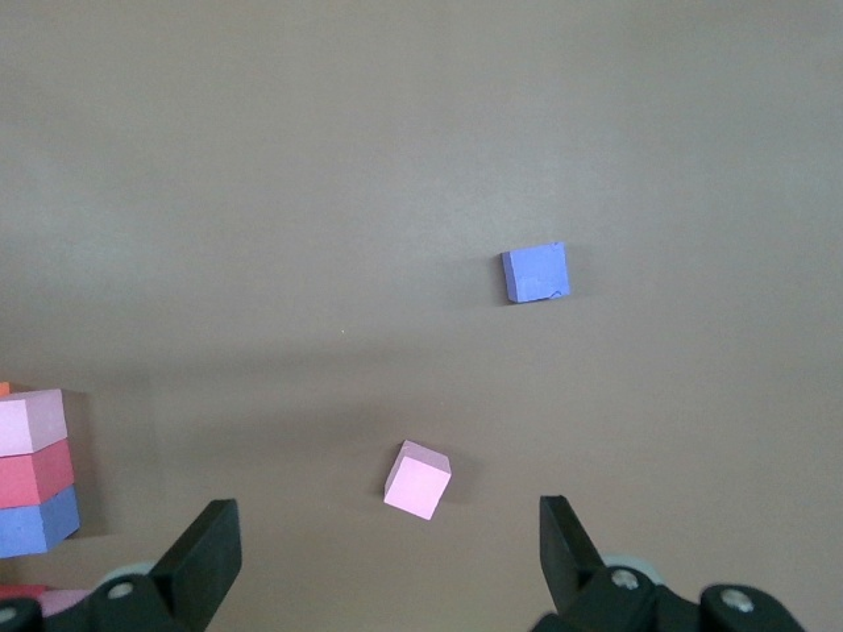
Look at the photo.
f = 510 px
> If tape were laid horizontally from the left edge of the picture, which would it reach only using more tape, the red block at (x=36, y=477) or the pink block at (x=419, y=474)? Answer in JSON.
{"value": "the pink block"}
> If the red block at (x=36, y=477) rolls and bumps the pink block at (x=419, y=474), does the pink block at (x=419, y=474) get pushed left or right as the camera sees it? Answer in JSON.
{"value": "right"}
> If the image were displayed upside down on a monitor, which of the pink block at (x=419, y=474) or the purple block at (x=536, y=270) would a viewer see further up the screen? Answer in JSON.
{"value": "the pink block"}
